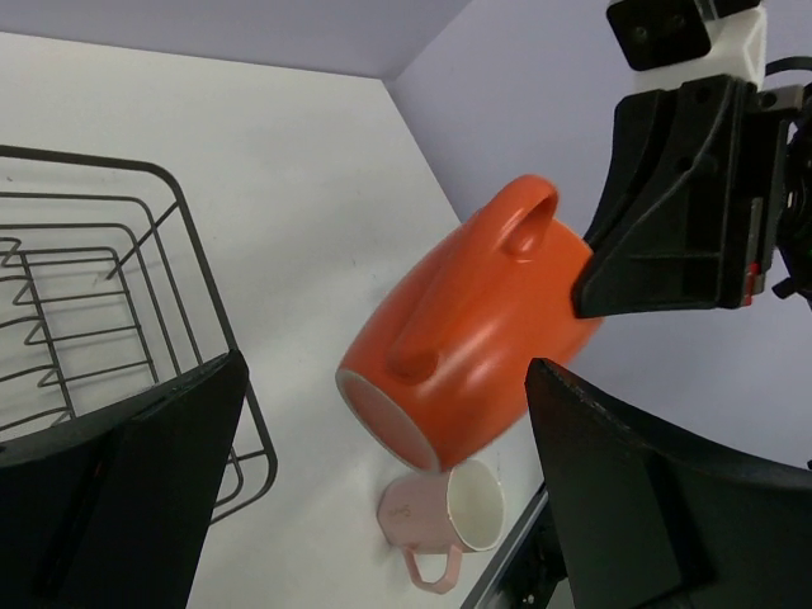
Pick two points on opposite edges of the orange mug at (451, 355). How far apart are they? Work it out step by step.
Real size ≈ 11.5 cm
Opposite edges: (374, 433), (574, 233)
Apparent size = √((574 - 374)² + (433 - 233)²) = 283 px
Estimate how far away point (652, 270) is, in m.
0.218
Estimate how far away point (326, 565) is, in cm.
44.9
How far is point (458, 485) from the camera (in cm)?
49.5
